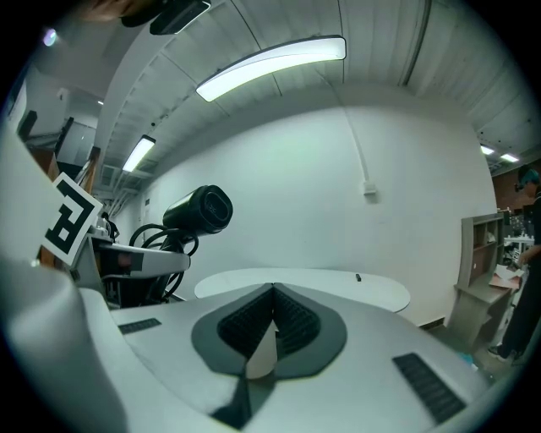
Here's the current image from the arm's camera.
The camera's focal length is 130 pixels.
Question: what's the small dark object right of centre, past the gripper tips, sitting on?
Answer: It's sitting on a white table with rounded ends.

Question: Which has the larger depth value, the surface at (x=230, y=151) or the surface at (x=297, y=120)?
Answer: the surface at (x=230, y=151)

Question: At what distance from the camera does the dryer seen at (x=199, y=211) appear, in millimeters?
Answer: 147 millimeters

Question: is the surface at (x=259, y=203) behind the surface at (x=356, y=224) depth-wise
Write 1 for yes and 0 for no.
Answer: 1

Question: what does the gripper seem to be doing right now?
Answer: It looks empty and pointed toward a table, but the exact task isn't clear from this frame.

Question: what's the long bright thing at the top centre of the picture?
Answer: ceiling light

